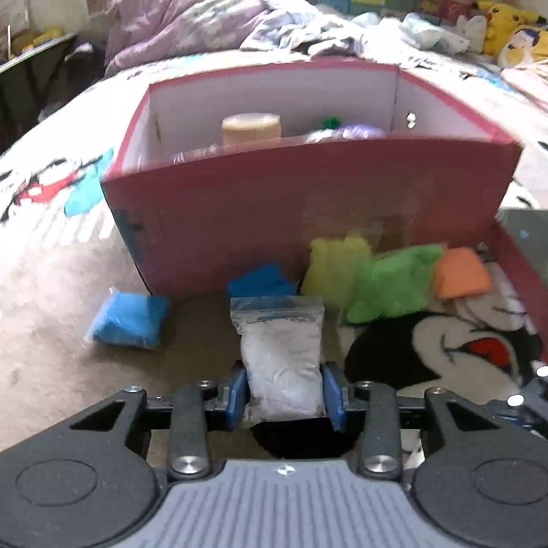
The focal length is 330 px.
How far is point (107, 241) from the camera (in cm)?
25.7
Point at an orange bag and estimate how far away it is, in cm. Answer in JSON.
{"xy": [460, 272], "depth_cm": 21.6}
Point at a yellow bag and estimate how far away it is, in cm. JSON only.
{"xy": [332, 266], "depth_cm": 19.5}
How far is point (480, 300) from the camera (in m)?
0.215
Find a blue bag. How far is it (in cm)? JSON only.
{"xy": [129, 320], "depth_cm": 18.7}
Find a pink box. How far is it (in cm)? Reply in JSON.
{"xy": [310, 209], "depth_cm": 17.7}
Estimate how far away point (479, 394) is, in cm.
17.2
